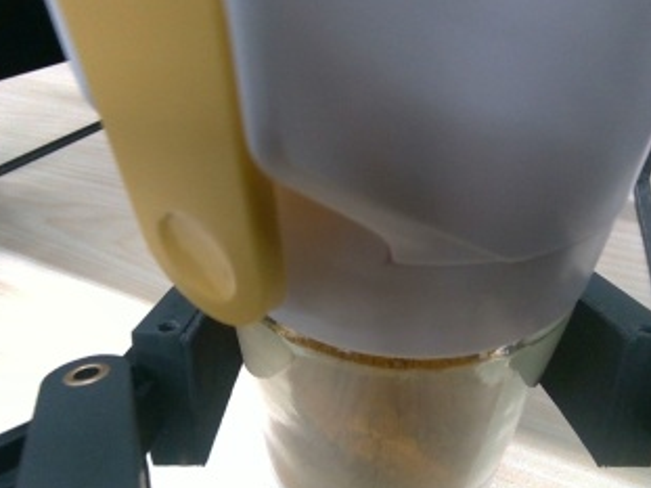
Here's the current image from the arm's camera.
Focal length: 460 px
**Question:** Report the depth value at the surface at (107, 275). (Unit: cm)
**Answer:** The camera is 28.5 cm from the surface at (107, 275).

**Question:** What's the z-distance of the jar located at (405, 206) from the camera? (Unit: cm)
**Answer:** About 4.7 cm.

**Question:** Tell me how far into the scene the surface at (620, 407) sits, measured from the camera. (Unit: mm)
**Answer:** 70 mm from the camera.

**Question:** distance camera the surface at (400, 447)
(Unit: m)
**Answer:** Roughly 0.072 m from the viewpoint.

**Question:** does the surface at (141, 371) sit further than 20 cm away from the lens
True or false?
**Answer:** False

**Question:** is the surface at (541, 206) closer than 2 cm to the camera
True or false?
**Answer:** False

